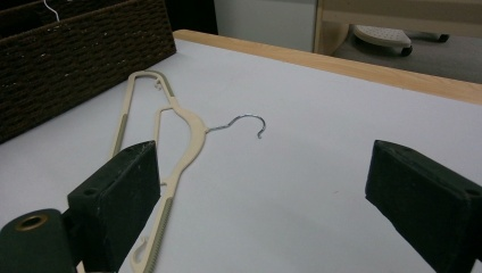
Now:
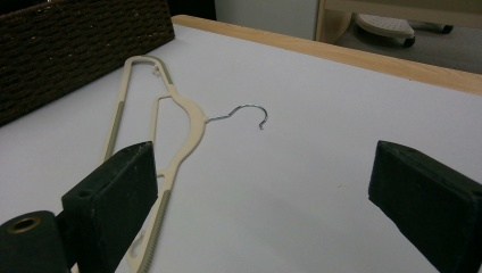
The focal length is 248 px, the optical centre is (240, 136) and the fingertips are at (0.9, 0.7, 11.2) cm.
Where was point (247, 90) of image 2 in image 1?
[246, 101]
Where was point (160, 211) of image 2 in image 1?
[163, 218]
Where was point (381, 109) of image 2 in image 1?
[375, 117]
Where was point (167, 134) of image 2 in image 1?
[169, 144]
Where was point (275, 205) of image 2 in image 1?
[274, 211]
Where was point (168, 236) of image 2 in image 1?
[171, 242]
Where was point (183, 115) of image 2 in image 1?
[184, 126]
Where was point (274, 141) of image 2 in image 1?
[272, 149]
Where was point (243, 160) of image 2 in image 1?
[243, 168]
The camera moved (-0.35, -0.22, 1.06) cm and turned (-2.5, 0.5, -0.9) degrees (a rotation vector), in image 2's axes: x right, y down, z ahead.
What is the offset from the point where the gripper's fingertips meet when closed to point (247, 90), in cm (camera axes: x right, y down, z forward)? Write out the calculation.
In image 1: (246, 101)
Lens distortion: small
Corrected for the turn = (246, 101) rotated by (2.5, -0.5, 0.9) degrees = (245, 90)
Disparity in x = 245 - 247 = -2 px, too small to triangulate
Depth ~ 36.4 cm
Right of the camera = (x - centre x) * depth / focal length = (247 - 240) * 36.4 / 248 = 1.0 cm
Down from the camera = (y - centre y) * depth / focal length = (90 - 136) * 36.4 / 248 = -6.8 cm
From the fingertips = (right, down, depth) - fingertips = (1.0, -6.8, 36.4) - (0.9, 0.7, 11.2) = (0.1, -7.5, 25.2) cm
If I closed now, would that point be between the fingertips? no
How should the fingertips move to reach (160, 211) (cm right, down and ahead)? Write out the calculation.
In image 1: (163, 218)
Lens distortion: small
Corrected for the turn = (163, 218) rotated by (2.5, -0.5, 0.9) degrees = (160, 205)
Disparity in y = 205 - 211 = -6 px, too small to triangulate
Depth ~ 23.2 cm
Right of the camera = (x - centre x) * depth / focal length = (160 - 240) * 23.2 / 248 = -7.5 cm
Down from the camera = (y - centre y) * depth / focal length = (211 - 136) * 23.2 / 248 = 7.0 cm
From the fingertips = (right, down, depth) - fingertips = (-7.5, 7.0, 23.2) - (0.9, 0.7, 11.2) = (-8.4, 6.3, 12.0) cm
If I closed now, would that point be between the fingertips? no
